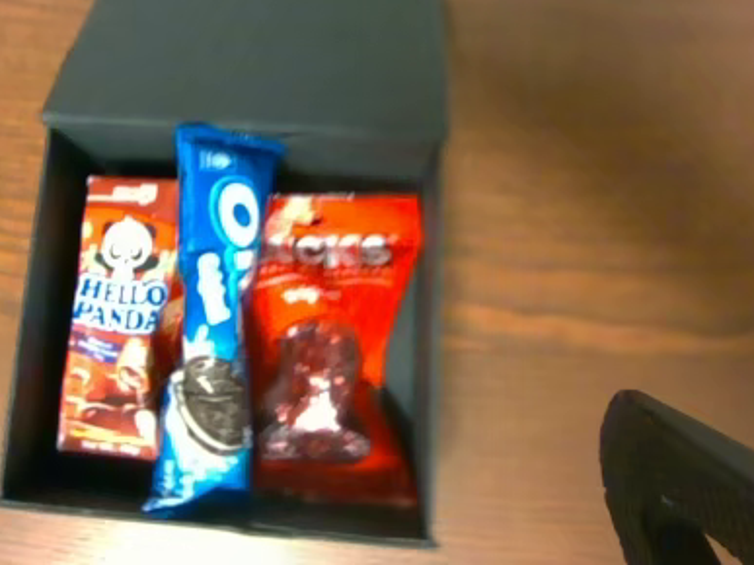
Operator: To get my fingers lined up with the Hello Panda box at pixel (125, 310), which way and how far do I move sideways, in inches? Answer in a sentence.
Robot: The horizontal offset in the image from the tool tip to the Hello Panda box at pixel (125, 310) is 3 inches left.
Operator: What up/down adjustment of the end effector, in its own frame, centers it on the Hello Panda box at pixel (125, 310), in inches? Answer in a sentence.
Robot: For the arm to point straight at the Hello Panda box at pixel (125, 310), its up/down shift in the gripper's frame is 4 inches down.
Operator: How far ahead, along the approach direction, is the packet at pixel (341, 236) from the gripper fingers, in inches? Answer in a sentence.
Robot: The packet at pixel (341, 236) lies ahead of the gripper tips, along the gripper axis, by 9 inches.
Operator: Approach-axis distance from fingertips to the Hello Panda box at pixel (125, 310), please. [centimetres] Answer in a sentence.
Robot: The along-axis distance from the fingertips to the Hello Panda box at pixel (125, 310) works out to 19 centimetres.
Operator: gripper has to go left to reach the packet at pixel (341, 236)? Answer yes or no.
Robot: no
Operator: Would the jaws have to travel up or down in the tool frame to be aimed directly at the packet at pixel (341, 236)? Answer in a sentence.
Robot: In the end effector's frame, the vertical direction toward the packet at pixel (341, 236) is down.
